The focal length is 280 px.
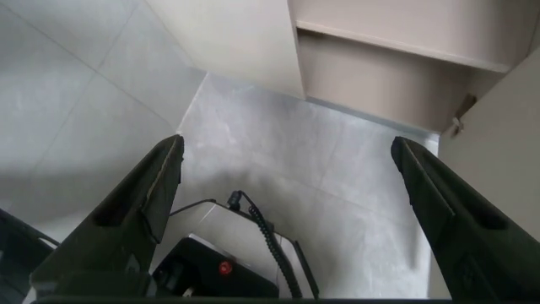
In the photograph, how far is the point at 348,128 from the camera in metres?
0.836

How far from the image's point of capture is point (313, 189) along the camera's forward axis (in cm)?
84.5

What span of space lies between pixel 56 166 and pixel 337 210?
2.404ft

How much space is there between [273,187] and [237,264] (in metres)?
0.265

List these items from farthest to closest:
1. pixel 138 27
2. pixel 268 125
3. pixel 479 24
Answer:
pixel 268 125, pixel 138 27, pixel 479 24

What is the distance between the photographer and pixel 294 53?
51.4cm

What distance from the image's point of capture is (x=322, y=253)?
79.1 cm

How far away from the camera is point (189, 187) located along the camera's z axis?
980 mm

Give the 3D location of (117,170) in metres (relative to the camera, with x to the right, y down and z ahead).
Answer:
(-0.453, 0.052, 0.811)

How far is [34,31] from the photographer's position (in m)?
0.499

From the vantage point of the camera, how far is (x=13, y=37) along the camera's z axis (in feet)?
1.572

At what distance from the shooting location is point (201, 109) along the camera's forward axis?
1.001 m

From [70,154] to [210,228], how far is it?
0.390 m

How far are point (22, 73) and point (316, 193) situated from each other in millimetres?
740

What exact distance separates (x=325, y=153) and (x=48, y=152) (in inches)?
28.11

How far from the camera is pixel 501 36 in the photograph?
0.467m

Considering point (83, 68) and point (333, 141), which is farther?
point (333, 141)

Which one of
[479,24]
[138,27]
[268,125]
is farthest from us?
[268,125]

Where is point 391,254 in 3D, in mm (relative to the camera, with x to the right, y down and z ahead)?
(324, 274, 738)

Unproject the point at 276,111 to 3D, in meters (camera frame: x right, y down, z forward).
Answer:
(0.018, -0.134, 0.915)

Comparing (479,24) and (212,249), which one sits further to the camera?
(212,249)

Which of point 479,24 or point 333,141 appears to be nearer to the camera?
point 479,24

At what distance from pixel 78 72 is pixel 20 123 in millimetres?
150
